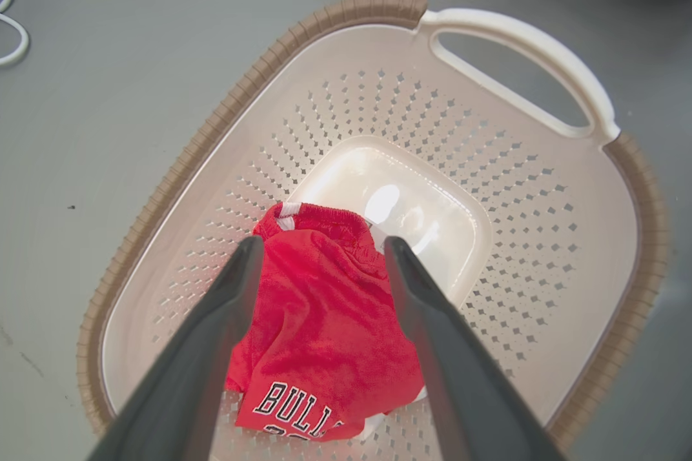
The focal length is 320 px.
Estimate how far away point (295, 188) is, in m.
0.303
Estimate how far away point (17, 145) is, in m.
0.363
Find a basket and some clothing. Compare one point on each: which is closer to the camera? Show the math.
Basket: pixel (363, 124), depth ≈ 29.2 cm
Clothing: pixel (323, 370), depth ≈ 21.3 cm
Depths: 21.3 < 29.2
Closer to the camera: clothing
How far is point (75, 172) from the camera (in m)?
0.354
